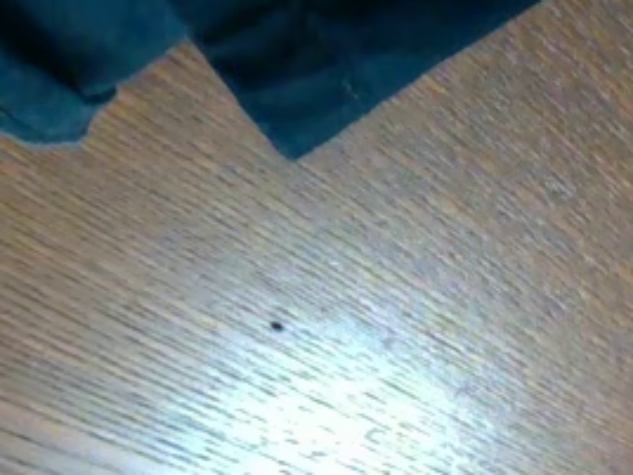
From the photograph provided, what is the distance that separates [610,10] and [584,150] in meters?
0.03

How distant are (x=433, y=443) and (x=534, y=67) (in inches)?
3.75

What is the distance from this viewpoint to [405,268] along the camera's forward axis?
6.34 inches

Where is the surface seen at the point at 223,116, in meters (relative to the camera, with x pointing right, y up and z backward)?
(-0.017, 0.022, -0.136)

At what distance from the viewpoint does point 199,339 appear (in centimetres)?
16.1

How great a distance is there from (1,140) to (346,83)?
0.239 ft

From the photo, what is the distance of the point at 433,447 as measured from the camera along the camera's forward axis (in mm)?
191

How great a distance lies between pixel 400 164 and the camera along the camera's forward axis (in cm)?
14.8

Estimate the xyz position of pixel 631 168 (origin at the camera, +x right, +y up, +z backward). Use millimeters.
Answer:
(64, 14, -158)

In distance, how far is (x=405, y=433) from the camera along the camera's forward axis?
18.6 cm

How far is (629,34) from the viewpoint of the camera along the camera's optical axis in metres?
0.14

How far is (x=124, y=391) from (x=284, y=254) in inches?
1.86

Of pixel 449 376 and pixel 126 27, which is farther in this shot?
pixel 449 376

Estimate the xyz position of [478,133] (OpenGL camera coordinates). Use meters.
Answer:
(0.031, 0.020, -0.148)

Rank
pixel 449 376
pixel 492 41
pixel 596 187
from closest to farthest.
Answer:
pixel 492 41 < pixel 596 187 < pixel 449 376

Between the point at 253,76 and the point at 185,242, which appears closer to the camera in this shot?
the point at 253,76

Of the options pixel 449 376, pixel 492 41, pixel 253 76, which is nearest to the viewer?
pixel 253 76

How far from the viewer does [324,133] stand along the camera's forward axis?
9.1 cm

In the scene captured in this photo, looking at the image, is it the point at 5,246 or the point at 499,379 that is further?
the point at 499,379

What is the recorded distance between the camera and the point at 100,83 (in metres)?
0.10

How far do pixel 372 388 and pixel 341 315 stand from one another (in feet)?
0.08

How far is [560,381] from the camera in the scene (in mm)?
187
